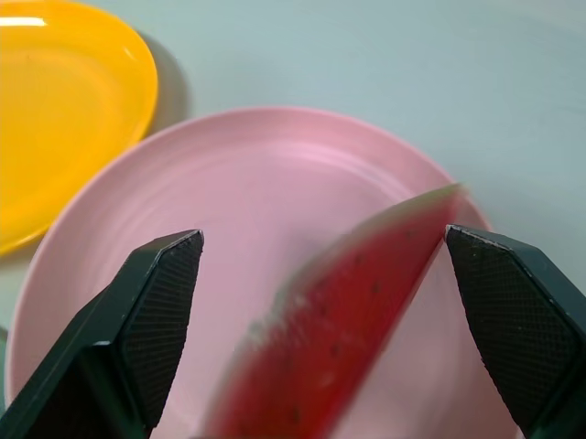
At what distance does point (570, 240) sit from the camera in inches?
7.02

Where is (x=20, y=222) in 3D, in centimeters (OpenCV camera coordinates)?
(-13.6, 0.2, 18.2)

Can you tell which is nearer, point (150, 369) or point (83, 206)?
point (150, 369)

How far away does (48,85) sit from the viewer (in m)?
0.241

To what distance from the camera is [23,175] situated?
202 millimetres

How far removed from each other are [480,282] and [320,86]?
0.598 feet

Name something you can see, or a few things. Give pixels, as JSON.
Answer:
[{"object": "watermelon wedge", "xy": [339, 330]}]

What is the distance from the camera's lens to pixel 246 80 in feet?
0.785

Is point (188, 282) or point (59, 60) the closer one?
point (188, 282)

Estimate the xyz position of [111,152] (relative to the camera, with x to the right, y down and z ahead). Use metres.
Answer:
(-0.101, -0.038, 0.206)

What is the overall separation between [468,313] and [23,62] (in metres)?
0.311

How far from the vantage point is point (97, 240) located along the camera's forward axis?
0.168 m

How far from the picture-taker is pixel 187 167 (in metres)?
0.189

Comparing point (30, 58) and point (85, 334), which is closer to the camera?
point (85, 334)

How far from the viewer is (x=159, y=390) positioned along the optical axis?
0.072 metres

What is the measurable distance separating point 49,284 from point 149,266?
0.356 ft

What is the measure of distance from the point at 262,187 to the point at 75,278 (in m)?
0.097

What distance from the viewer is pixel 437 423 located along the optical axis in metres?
0.135
